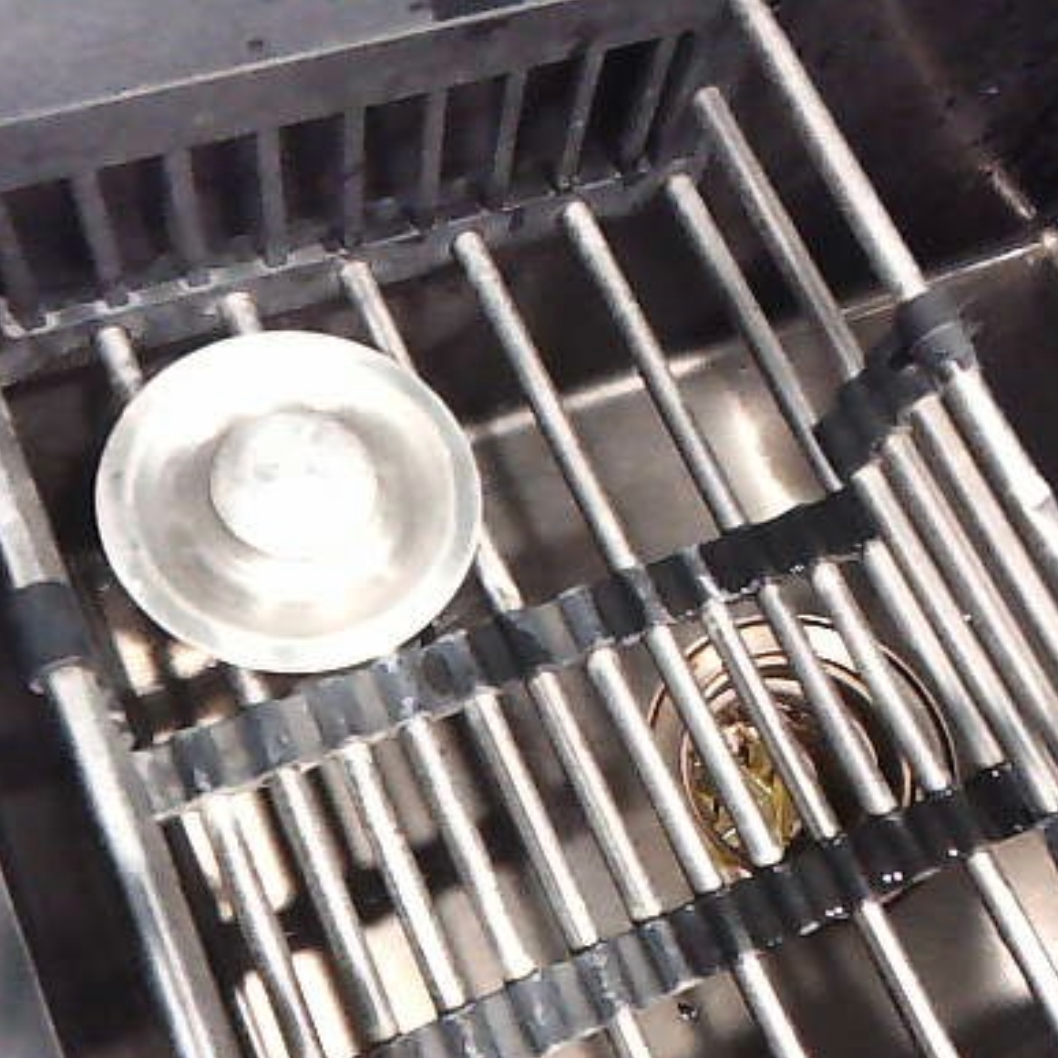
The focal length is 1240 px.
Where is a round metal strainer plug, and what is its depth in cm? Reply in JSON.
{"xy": [285, 487], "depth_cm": 28.0}
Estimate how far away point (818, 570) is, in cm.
31.5
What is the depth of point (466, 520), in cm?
29.1
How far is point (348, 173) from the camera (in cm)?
29.3
